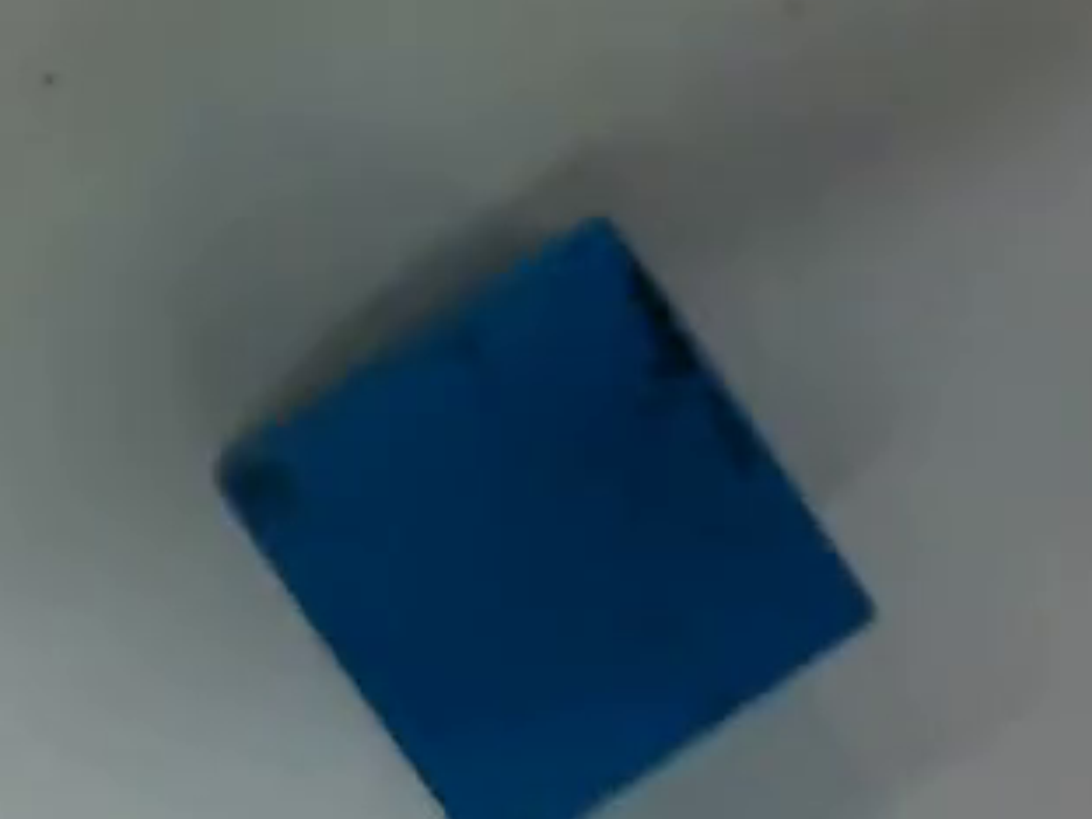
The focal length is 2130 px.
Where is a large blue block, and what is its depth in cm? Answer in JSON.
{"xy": [547, 540], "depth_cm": 21.7}
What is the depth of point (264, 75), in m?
0.261
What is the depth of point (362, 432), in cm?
21.7
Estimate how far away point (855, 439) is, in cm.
26.5
